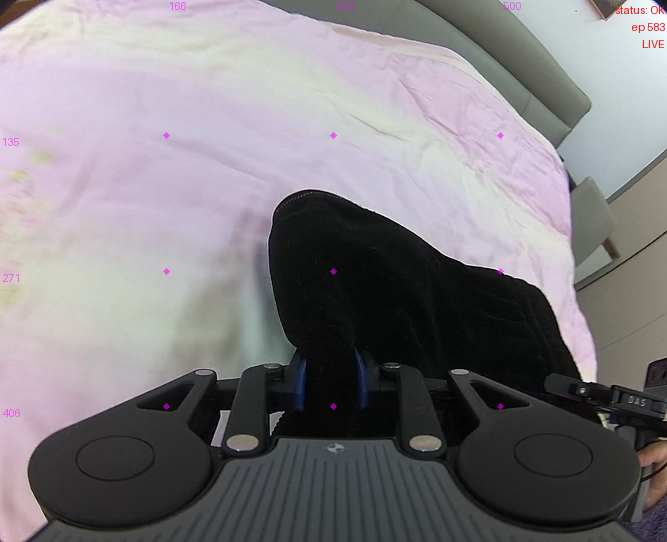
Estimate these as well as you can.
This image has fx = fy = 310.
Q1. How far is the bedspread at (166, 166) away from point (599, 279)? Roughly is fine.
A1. About 210 cm

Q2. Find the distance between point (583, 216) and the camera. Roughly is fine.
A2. About 101 cm

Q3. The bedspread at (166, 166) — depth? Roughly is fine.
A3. About 26 cm

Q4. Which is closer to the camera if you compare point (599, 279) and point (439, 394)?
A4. Point (439, 394)

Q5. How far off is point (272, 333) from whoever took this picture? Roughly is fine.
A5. About 23 cm

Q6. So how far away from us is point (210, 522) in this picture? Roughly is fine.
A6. About 4 cm

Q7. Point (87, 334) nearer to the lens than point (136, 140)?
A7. Yes

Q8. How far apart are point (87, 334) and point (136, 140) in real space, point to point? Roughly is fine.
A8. About 20 cm

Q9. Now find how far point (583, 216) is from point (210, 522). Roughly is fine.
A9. About 150 cm

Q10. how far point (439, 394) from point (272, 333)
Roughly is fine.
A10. About 16 cm

